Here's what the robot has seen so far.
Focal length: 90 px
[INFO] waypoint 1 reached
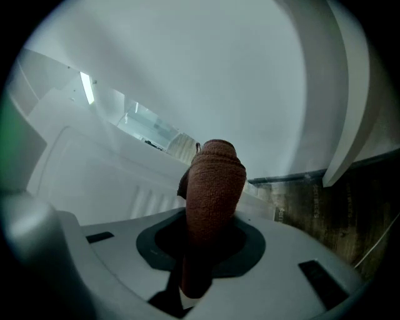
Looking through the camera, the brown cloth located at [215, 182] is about 7.3 cm away.
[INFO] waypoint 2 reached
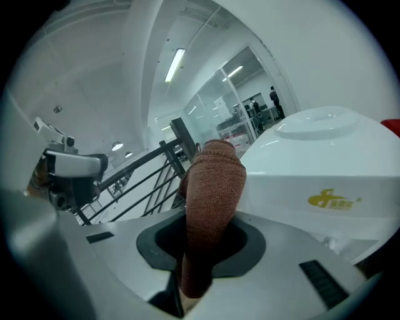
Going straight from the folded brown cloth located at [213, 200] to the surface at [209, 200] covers 0.3 cm.
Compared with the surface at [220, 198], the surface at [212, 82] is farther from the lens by 226.0 cm.
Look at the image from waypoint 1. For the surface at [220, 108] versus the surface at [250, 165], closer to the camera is the surface at [220, 108].
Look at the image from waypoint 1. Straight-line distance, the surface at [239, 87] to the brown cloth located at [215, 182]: 19.2 cm.
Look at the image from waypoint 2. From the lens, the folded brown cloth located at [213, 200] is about 7.2 cm away.
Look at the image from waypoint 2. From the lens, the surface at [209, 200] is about 7.2 cm away.
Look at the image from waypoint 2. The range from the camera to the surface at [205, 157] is 8.4 cm.
